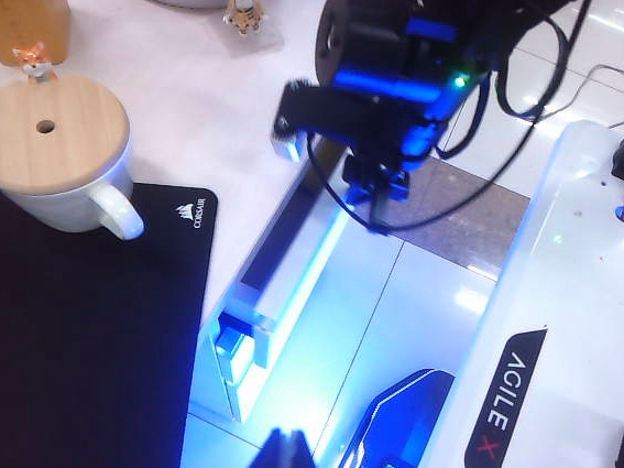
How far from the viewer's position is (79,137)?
14.17 inches

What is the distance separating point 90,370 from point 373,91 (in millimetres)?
275

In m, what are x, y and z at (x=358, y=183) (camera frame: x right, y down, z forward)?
(0.039, -0.043, 0.419)

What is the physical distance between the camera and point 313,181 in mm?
501

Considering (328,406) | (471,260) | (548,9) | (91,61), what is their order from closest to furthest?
(548,9)
(91,61)
(328,406)
(471,260)

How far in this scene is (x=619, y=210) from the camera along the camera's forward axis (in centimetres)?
47.7

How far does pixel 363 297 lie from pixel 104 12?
83.2 cm

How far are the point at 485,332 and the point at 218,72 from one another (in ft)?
1.181

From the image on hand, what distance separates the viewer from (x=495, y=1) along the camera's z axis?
27.4 centimetres

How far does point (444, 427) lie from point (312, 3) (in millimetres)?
471

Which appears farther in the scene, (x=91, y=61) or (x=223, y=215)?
(x=91, y=61)

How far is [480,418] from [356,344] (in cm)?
78.0

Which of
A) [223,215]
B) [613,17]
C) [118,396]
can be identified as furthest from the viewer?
[613,17]

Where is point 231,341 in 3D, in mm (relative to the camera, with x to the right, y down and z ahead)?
(-92, 124, 578)

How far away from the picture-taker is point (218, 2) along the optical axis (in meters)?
0.547

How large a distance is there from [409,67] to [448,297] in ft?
3.188

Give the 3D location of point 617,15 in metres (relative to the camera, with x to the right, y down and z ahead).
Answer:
(1.122, -0.801, 1.794)

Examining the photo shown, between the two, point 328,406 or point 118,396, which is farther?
point 328,406

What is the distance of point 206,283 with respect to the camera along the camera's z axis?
1.321ft

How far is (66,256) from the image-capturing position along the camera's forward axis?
402 mm

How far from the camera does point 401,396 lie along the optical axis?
99.2 cm

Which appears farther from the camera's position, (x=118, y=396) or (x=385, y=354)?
(x=385, y=354)

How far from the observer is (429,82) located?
32.3cm
